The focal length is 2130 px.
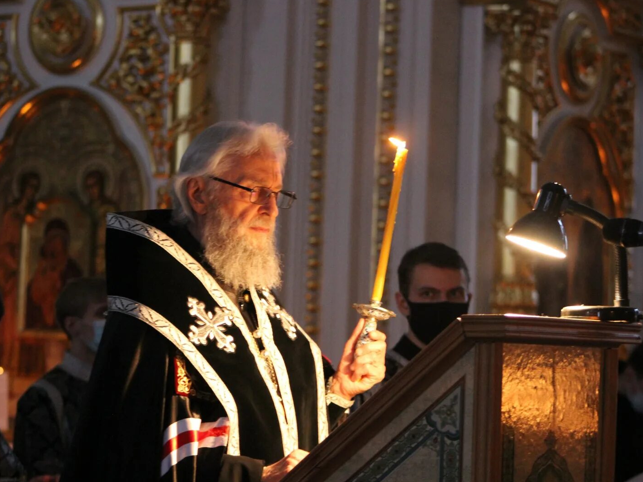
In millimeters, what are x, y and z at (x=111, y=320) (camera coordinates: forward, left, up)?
(5681, 560, -211)

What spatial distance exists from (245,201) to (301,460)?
1.72m

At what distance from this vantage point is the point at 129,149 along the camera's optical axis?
12505 millimetres

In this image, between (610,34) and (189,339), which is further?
(610,34)

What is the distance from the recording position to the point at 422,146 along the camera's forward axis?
11062mm

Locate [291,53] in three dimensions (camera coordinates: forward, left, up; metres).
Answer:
(11.47, 0.16, 1.01)

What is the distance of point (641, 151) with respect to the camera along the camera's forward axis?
608 inches

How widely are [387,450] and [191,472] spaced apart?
1301 mm

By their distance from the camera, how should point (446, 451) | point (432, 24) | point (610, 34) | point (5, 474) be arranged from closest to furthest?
point (446, 451) → point (5, 474) → point (432, 24) → point (610, 34)

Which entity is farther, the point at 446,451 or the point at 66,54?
the point at 66,54

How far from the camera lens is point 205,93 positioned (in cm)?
1189

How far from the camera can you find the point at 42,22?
42.5 feet

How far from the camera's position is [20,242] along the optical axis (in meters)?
13.2

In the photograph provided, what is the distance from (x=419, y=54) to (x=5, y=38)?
3.25m

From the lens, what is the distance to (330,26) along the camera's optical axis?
11.3 meters

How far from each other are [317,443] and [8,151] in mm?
7369

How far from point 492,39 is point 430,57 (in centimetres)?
82

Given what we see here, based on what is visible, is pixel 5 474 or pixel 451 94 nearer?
pixel 5 474

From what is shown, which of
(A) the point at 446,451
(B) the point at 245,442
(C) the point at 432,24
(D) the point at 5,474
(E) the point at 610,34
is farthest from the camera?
(E) the point at 610,34

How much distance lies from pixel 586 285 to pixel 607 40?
1.76 m

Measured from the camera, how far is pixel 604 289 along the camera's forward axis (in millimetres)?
14462

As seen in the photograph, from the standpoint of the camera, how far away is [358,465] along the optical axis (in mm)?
4145

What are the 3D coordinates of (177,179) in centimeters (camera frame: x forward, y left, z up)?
(625, 42, 18)
